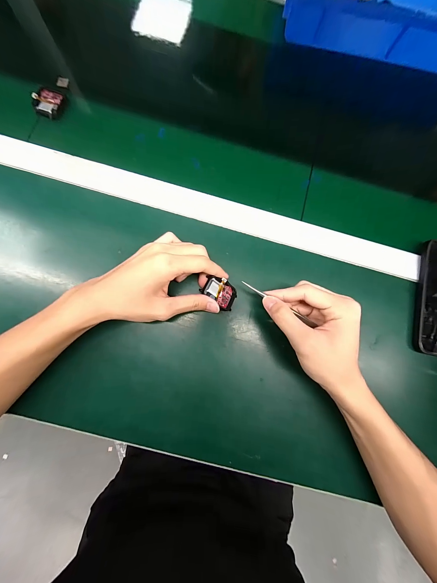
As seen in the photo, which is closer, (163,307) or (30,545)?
(163,307)

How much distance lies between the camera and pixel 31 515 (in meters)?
0.887

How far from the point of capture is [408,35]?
0.334 m

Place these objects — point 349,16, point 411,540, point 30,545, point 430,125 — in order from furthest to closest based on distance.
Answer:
point 30,545, point 430,125, point 349,16, point 411,540

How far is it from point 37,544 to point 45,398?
118.0cm

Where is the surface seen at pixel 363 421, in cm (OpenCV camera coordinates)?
(15.4, 13.8, 22.6)

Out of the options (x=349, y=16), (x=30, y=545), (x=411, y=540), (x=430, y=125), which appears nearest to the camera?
(x=411, y=540)

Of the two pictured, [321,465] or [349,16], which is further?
[349,16]

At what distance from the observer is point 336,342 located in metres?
0.217

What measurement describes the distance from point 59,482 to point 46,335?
1.221 m

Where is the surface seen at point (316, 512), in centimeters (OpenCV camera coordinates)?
(46.1, 103.7, 100.1)

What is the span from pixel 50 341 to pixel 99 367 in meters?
0.077

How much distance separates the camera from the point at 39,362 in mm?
232

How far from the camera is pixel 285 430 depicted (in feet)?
0.897

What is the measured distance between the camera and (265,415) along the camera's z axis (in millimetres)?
274

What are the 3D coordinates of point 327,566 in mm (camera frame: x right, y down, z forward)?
(463, 1173, 910)

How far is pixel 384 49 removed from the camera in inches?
13.82

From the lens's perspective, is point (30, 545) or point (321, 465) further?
point (30, 545)

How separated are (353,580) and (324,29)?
1.729m

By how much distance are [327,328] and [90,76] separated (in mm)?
1073

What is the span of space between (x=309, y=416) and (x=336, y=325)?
0.140m

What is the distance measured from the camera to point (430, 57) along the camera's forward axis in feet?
1.153

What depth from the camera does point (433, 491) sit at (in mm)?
218
